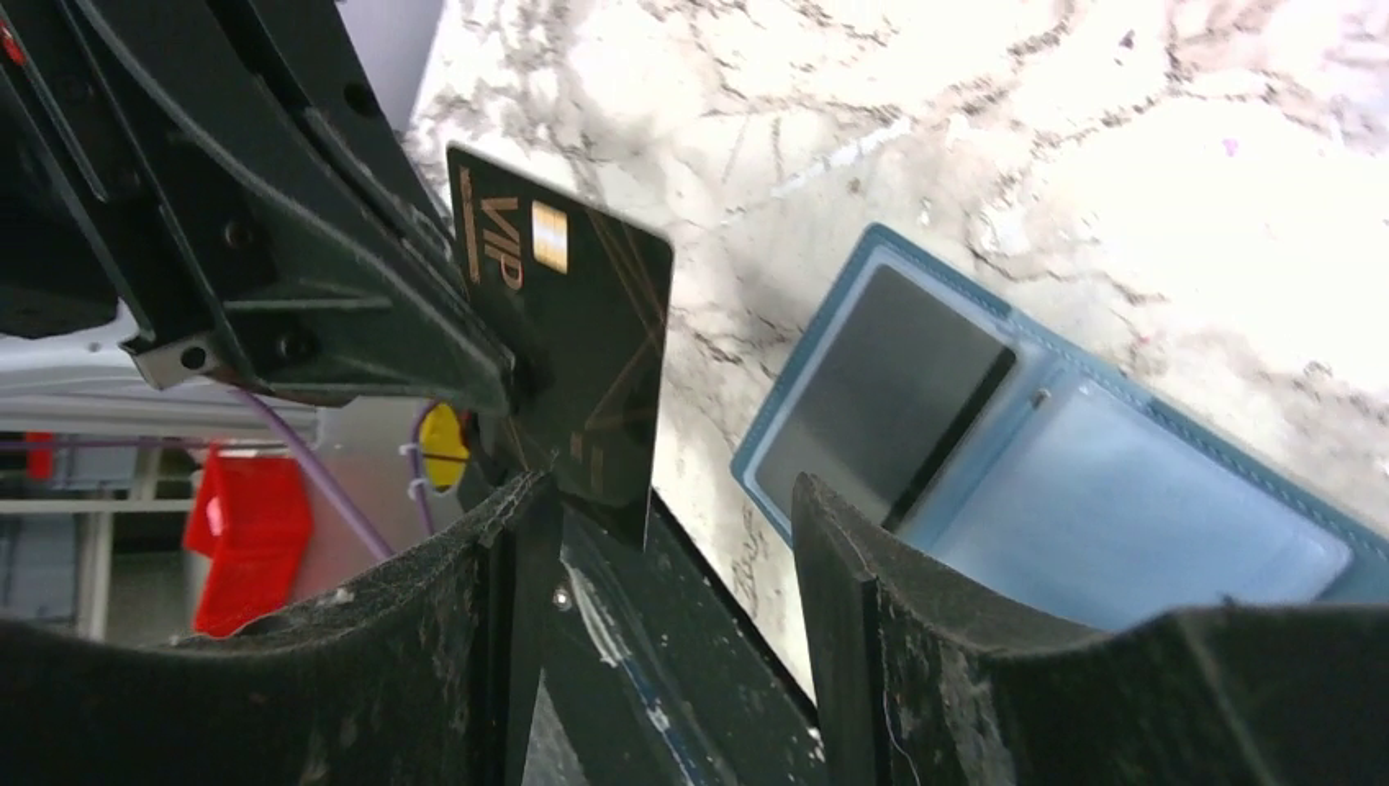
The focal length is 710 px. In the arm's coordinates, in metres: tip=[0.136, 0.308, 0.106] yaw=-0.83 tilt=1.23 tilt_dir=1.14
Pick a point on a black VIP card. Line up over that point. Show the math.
Black VIP card: pixel (565, 269)
Spot straight below the gripper: (900, 497)
Error right in the image: about 0.005 m (as if seen from straight overhead; perspective puts the point's pixel left of the landing spot)
Error up in the image: about 0.038 m
Image right, in the arm's axes = (cos(yaw), sin(yaw)) = (cos(-0.83), sin(-0.83)) = (0.675, -0.738)
Image up, in the arm's axes = (-sin(yaw), cos(yaw)) = (0.738, 0.675)
Move = error right * image right + error up * image up = 0.005 * (0.675, -0.738) + 0.038 * (0.738, 0.675) = (0.031, 0.022) m
Goal = tip + move = (0.136, 0.308) + (0.031, 0.022) = (0.167, 0.330) m
Length of the move = sqrt(0.031^2 + 0.022^2) = 0.038 m
Lined up before the move (within 0.02 m)? 0.038 >= 0.02, so no
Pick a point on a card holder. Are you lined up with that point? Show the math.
Card holder: pixel (1091, 506)
Spot straight below the gripper: (900, 497)
Error right in the image: about 0.050 m
Error up in the image: about -0.005 m
Image right, in the arm's axes = (cos(yaw), sin(yaw)) = (cos(-0.83), sin(-0.83)) = (0.675, -0.738)
Image up, in the arm's axes = (-sin(yaw), cos(yaw)) = (0.738, 0.675)
Move = error right * image right + error up * image up = 0.050 * (0.675, -0.738) + (-0.005) * (0.738, 0.675) = (0.030, -0.040) m
Goal = tip + move = (0.136, 0.308) + (0.030, -0.040) = (0.166, 0.268) m
Length of the move = sqrt(0.030^2 + (-0.040)^2) = 0.050 m
Lined up (within 0.02 m)? 0.050 >= 0.02, so no
